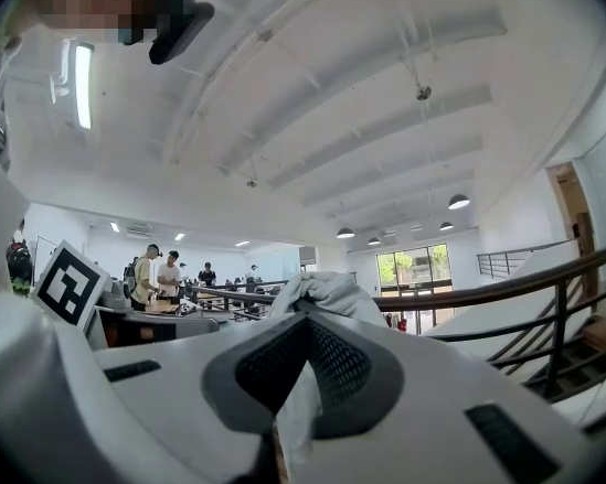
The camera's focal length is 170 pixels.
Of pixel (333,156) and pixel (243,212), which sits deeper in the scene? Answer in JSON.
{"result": "pixel (243,212)"}
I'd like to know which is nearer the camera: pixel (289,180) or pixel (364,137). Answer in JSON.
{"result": "pixel (364,137)"}
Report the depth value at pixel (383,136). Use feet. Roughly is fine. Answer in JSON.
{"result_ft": 11}
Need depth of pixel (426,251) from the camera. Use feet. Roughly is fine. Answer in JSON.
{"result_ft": 23}
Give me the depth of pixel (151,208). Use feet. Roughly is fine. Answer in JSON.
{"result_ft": 11}
